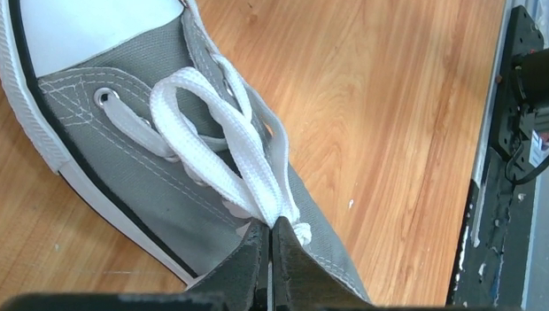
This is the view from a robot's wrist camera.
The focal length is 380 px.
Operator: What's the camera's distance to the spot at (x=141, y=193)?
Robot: roughly 0.162 meters
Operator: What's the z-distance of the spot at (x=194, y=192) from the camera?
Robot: roughly 0.168 meters
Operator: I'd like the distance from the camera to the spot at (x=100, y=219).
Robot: roughly 0.181 meters
